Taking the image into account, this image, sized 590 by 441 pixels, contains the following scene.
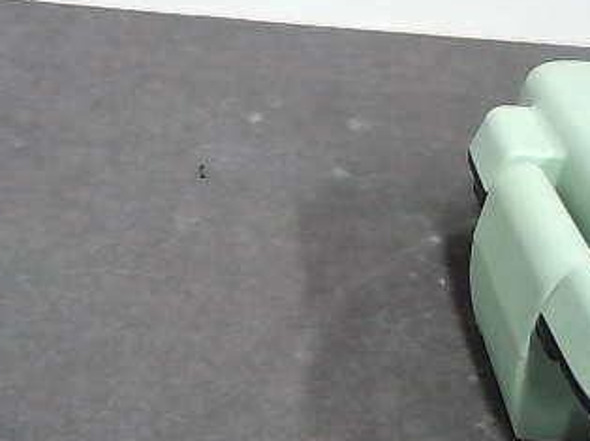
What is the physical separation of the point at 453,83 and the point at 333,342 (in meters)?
0.326

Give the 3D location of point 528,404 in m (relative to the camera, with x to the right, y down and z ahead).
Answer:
(0.079, 0.063, 0.289)

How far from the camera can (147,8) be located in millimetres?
689

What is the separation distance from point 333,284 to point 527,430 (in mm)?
113

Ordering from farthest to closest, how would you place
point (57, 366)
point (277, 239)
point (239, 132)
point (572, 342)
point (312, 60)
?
point (312, 60) > point (239, 132) > point (277, 239) > point (57, 366) > point (572, 342)

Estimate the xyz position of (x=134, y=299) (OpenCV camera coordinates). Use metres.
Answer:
(-0.067, 0.033, 0.351)

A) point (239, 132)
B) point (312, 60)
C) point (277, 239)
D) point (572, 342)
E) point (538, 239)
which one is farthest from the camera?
point (312, 60)

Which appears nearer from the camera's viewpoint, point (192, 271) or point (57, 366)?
point (57, 366)

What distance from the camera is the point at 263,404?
0.304 m

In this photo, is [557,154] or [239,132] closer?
[557,154]

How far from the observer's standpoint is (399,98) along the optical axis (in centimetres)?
58.1

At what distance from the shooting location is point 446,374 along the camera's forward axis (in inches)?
13.02

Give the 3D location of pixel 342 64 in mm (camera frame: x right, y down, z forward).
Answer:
(34, -111, 628)

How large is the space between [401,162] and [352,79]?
130 mm

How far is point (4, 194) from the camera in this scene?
0.415 meters

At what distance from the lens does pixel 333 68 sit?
0.622m

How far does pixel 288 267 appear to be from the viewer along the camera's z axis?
0.386 m

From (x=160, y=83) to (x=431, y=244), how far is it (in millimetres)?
236

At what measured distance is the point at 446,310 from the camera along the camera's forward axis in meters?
0.369

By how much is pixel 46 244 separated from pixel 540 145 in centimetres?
21.3

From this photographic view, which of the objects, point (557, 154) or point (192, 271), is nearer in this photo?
point (557, 154)

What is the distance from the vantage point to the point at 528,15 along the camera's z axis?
71.1 centimetres

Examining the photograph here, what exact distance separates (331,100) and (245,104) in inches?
2.32
